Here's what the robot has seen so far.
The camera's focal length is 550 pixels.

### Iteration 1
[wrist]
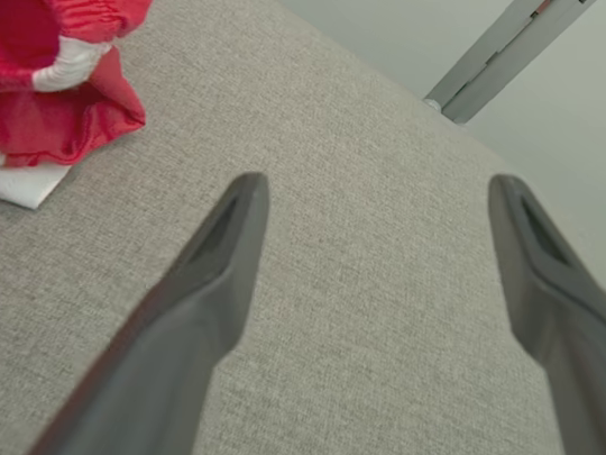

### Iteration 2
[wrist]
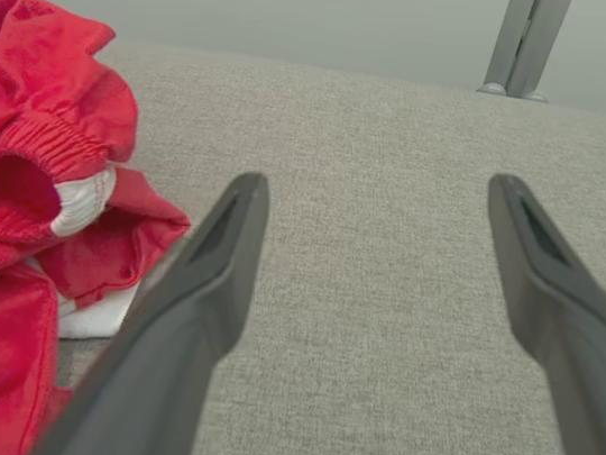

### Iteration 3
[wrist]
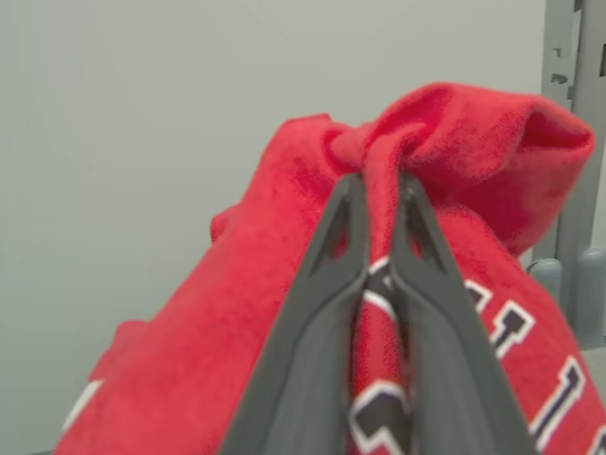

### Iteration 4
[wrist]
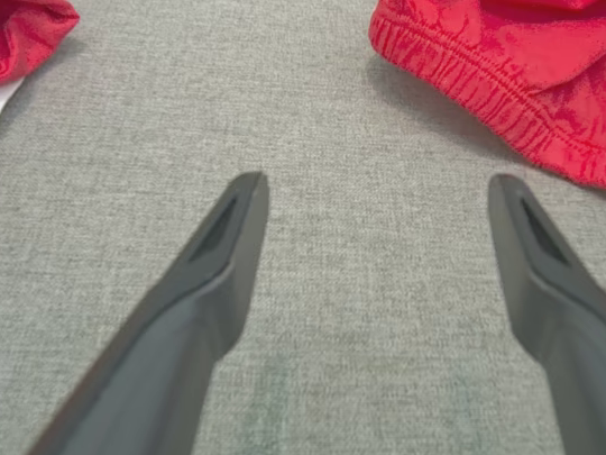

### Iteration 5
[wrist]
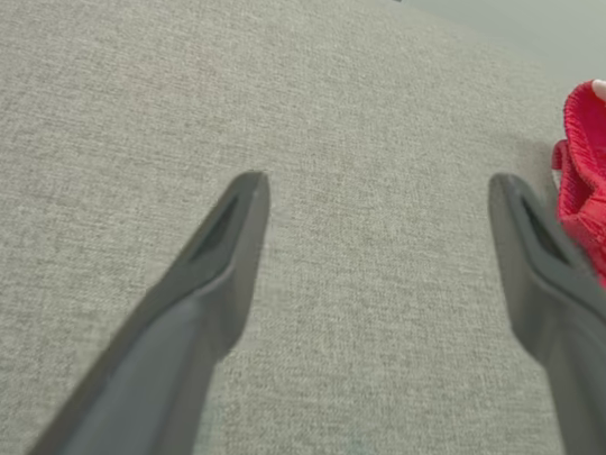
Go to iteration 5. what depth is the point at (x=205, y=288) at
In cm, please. 8.1 cm
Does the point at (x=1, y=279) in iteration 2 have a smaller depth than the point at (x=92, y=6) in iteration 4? Yes
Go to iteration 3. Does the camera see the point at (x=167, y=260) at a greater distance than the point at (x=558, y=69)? Yes
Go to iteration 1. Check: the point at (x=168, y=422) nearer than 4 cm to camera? No
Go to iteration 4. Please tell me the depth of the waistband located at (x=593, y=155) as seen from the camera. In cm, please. 18.5 cm
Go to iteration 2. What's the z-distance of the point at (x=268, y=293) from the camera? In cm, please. 25.0 cm
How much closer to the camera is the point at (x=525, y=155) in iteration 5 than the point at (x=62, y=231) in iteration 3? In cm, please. 29.8 cm
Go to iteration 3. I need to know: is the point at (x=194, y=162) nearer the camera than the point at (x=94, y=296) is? Yes
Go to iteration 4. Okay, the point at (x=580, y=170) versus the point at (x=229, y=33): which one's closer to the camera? The point at (x=580, y=170)
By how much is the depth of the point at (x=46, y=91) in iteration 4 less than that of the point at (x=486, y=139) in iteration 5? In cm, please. 8.2 cm
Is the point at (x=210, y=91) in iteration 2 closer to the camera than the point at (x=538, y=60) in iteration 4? No
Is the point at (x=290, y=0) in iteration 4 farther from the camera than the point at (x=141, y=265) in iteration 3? No
